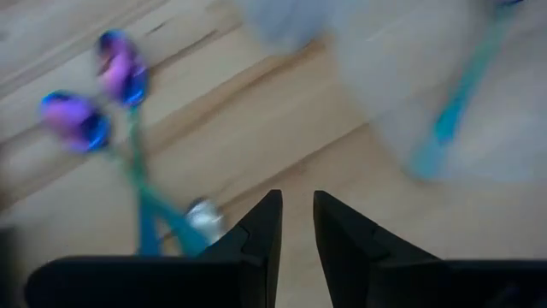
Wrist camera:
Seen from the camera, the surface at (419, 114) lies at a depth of 0.201 m.
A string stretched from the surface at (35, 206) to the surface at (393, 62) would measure 0.319 m.
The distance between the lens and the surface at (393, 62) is 0.213 m.
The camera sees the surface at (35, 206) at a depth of 0.234 m.
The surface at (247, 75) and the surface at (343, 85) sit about 0.079 m from each other.
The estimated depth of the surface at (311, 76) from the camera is 0.222 m.
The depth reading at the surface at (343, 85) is 0.216 m.
